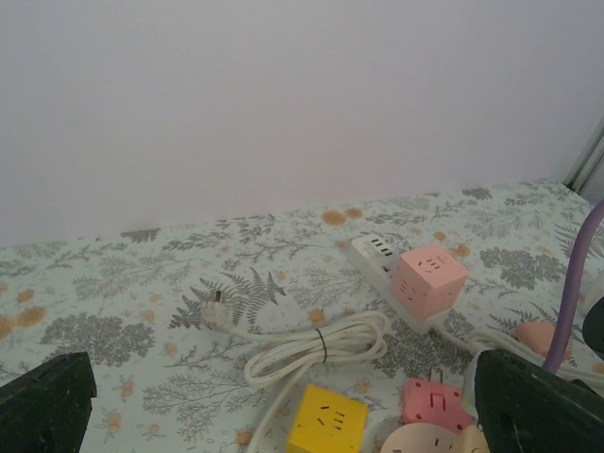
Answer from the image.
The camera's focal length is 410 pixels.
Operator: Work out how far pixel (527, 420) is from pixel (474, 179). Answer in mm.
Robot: Around 776 millimeters.
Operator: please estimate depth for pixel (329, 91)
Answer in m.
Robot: Around 0.572 meters.
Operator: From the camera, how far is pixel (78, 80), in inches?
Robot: Around 17.9 inches.
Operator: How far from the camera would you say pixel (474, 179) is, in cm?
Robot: Around 79.2 centimeters.
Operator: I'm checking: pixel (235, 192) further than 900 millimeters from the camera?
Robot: No.
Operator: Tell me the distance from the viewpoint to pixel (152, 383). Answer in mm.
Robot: Around 428 millimeters.
